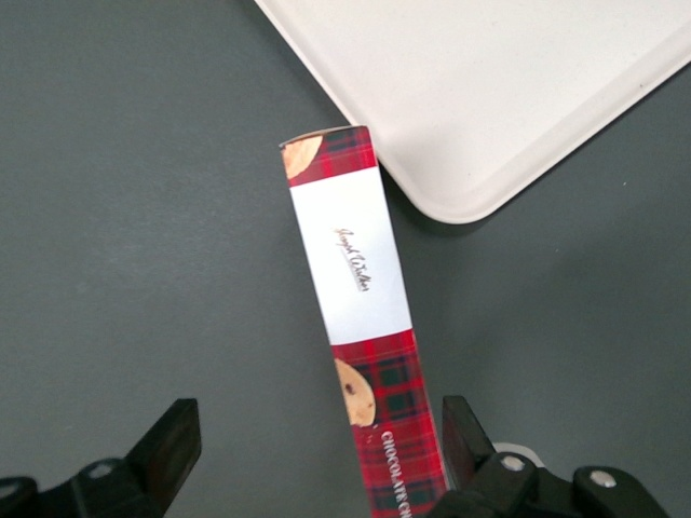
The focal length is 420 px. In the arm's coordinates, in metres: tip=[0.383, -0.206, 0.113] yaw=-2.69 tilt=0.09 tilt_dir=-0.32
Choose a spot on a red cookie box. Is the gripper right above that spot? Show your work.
Red cookie box: at (353, 313)
Spot straight below the gripper: (339, 330)
Error right in the picture ≈ 0.013 m
Error up in the picture ≈ 0.028 m
Picture right, in the arm's axes = (cos(yaw), sin(yaw)) = (cos(-2.69), sin(-2.69)) = (-0.900, -0.436)
Picture up, in the arm's axes = (-sin(yaw), cos(yaw)) = (0.436, -0.900)
Move = error right · picture right + error up · picture up = 0.013 · (-0.900, -0.436) + 0.028 · (0.436, -0.900) = (0.001, -0.031) m
Goal = tip + move = (0.383, -0.206) + (0.001, -0.031) = (0.384, -0.237) m
Length of the move = √(0.001² + (-0.031)²) = 0.031 m
Lined up (within 0.02 m)? 0.031 ≥ 0.02, so no
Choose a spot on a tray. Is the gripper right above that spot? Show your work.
Tray: at (507, 97)
Spot straight below the gripper: (339, 330)
Error right in the picture ≈ 0.102 m
Error up in the picture ≈ 0.141 m
Picture right, in the arm's axes = (cos(yaw), sin(yaw)) = (cos(-2.69), sin(-2.69)) = (-0.900, -0.436)
Picture up, in the arm's axes = (-sin(yaw), cos(yaw)) = (0.436, -0.900)
Move = error right · picture right + error up · picture up = 0.102 · (-0.900, -0.436) + 0.141 · (0.436, -0.900) = (-0.030, -0.171) m
Goal = tip + move = (0.383, -0.206) + (-0.030, -0.171) = (0.353, -0.377) m
Length of the move = √((-0.030)² + (-0.171)²) = 0.174 m
Lined up (within 0.02 m)? 0.174 ≥ 0.02, so no
